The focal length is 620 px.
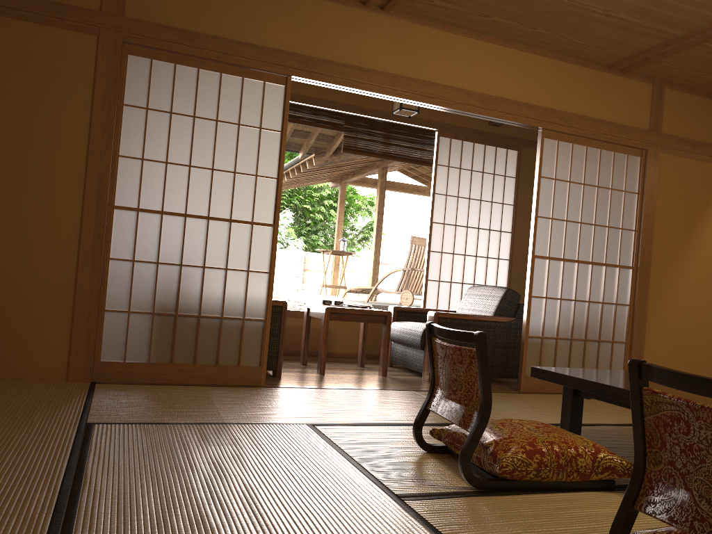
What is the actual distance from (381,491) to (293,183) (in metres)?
8.28

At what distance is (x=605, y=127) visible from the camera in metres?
4.69

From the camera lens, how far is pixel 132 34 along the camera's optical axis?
350 centimetres

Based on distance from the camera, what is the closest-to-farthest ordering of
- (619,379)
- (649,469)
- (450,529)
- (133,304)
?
1. (649,469)
2. (450,529)
3. (619,379)
4. (133,304)

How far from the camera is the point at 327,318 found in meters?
4.53

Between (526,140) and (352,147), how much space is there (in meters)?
1.91

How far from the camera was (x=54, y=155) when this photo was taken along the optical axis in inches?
133

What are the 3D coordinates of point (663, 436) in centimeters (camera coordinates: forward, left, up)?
(143, -72, -36)

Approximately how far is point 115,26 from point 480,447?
9.75ft

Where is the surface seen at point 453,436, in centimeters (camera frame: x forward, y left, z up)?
(248, -39, -63)

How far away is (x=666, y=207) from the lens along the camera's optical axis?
16.2ft

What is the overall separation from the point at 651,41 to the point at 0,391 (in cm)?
450

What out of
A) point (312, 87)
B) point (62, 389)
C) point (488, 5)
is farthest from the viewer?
point (312, 87)

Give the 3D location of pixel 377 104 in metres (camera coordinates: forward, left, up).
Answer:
(5.84, -0.21, 1.66)

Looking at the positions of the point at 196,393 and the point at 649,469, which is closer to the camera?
the point at 649,469

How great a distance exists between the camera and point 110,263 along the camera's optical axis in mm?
6249

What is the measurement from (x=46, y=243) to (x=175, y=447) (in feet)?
5.49

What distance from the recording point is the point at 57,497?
1.74m

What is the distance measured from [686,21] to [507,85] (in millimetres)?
1150

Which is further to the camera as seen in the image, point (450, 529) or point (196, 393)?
point (196, 393)

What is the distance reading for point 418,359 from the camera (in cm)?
480

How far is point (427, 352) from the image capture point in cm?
467

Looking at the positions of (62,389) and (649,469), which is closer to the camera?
(649,469)
